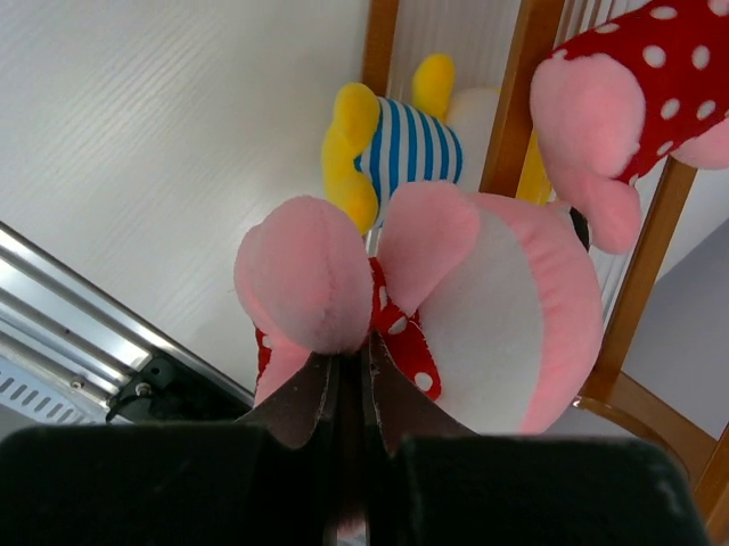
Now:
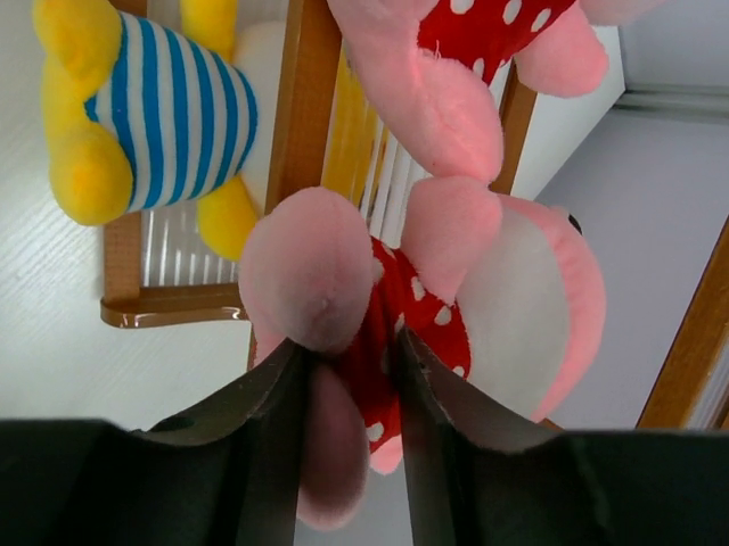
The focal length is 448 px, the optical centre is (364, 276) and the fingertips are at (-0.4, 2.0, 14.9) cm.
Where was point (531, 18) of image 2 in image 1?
[694, 109]
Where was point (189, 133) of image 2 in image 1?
[416, 176]
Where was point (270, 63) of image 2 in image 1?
[474, 122]
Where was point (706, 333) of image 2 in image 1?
out of view
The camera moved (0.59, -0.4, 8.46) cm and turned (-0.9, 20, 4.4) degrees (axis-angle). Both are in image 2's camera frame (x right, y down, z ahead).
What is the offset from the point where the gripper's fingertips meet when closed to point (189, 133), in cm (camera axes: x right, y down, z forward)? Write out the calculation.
In image 1: (416, 176)
Lens distortion: small
Corrected for the turn = (416, 176) rotated by (0.9, -20, -4.4) degrees = (249, 168)
Shift in x = 249 − 189 = 60 px
Pixels from centre = 249 − 364 = -115 px
Depth = (focal length × move right − pixels from centre × move ahead) ÷ shift = (448 × 0.59 − (-115) × 8.46) ÷ 60 = (264.32 − (-972.9)) ÷ 60 = 1237.22 ÷ 60 = 20.6 cm
Right of the camera = (x − centre x) × depth ÷ focal length = (189 − 364) × 20.6 ÷ 448 = -8.0 cm
Down from the camera = (y − centre y) × depth ÷ focal length = (133 − 276) × 20.6 ÷ 448 = -6.6 cm
Offset = (right, down, depth) − fingertips = (-8.0, -6.6, 20.6) − (-0.4, 2.0, 14.9) = (-7.6, -8.6, 5.7) cm
Is that point where the fingertips would close? no
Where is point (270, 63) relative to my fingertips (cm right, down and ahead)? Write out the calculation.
In image 1: (474, 122)
Lens distortion: small
Corrected for the turn = (474, 122) rotated by (0.9, -20, -4.4) degrees = (303, 115)
Shift in y = 115 − 63 = 52 px
Pixels from centre = 115 − 276 = -161 px
Depth = (focal length × move down − pixels from centre × move ahead) ÷ shift = (448 × (-0.4) − (-161) × 8.46) ÷ 52 = (-179.2 − (-1362.06)) ÷ 52 = 1182.86 ÷ 52 = 22.7 cm
Right of the camera ≈ -4.8 cm
Down from the camera ≈ -11.0 cm
Offset = (right, down, depth) − fingertips = (-4.8, -11.0, 22.7) − (-0.4, 2.0, 14.9) = (-4.4, -13.0, 7.8) cm
Is that point where the fingertips would close? no
